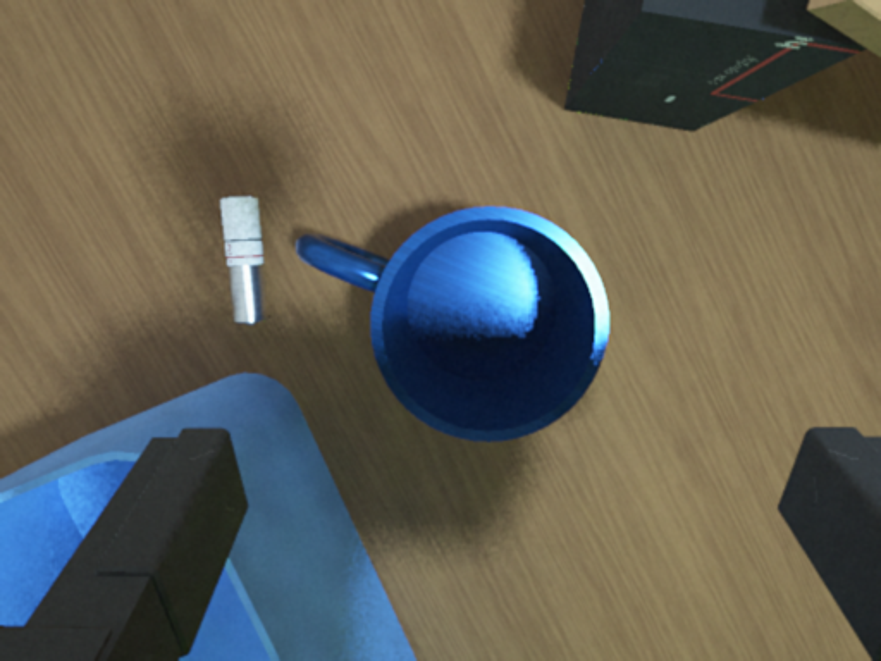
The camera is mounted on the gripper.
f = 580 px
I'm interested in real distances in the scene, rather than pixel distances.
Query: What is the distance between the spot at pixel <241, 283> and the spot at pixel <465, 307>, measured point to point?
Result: 91 millimeters
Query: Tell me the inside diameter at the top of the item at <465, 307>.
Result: 67 millimeters
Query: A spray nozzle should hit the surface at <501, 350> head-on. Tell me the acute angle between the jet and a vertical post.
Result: 0°
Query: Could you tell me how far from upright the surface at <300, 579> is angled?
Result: 0°
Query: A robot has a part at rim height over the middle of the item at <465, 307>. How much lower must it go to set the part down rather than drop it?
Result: 59 millimeters
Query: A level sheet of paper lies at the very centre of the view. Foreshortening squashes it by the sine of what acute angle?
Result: 81°
